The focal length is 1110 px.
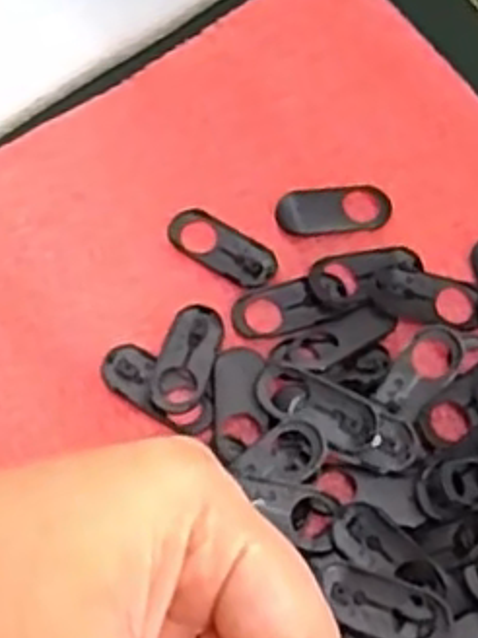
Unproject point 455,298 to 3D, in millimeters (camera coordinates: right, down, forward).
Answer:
(58, -6, 300)

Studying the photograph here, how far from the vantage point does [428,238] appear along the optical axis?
0.307 m

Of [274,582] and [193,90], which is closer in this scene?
[274,582]

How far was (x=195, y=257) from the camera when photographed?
0.303 m

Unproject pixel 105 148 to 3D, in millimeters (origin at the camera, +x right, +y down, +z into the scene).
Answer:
(-38, -49, 316)

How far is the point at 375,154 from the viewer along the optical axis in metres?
0.315

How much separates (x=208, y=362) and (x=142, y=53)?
0.102m

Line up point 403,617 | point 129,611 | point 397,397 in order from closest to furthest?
point 129,611 → point 403,617 → point 397,397

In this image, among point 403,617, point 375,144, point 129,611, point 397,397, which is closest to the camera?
point 129,611

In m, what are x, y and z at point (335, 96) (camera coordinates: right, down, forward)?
(0.028, -0.066, 0.324)

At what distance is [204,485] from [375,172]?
130 mm

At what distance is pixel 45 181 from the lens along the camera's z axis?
31.1 cm

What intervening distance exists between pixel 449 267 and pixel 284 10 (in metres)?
0.099

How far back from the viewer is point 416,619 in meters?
0.260

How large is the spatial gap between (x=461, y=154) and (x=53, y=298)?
124mm

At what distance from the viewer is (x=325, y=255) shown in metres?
0.304

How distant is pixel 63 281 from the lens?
0.983 feet

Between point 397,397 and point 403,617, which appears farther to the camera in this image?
point 397,397

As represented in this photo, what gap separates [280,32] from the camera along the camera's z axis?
13.16 inches

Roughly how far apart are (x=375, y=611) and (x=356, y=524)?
0.020 meters

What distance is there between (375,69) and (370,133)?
23 millimetres

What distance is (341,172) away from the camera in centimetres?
31.3
